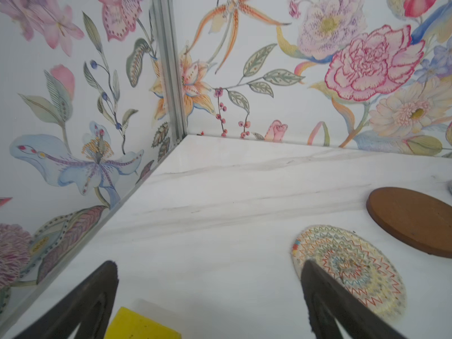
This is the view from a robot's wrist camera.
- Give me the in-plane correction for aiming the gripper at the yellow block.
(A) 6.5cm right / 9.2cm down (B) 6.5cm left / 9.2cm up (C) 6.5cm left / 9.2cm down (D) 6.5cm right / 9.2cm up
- (C)
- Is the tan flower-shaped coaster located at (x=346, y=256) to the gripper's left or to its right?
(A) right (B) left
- (A)
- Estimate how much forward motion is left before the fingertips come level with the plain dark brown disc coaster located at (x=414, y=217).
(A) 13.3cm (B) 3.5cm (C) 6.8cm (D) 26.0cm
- (A)
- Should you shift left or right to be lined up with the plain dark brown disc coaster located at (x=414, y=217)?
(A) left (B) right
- (B)
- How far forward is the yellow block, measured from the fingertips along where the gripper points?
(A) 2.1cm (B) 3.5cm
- (A)
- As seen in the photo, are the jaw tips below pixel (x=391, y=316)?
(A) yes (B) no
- (B)
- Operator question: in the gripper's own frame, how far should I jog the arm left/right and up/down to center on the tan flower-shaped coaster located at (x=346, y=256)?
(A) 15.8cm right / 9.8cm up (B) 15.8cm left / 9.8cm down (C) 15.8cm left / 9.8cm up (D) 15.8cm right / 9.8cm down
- (D)
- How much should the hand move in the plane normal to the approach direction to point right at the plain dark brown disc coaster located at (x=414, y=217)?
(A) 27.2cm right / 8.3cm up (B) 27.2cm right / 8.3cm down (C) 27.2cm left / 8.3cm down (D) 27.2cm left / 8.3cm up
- (B)
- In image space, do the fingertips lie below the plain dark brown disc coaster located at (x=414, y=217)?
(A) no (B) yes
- (B)
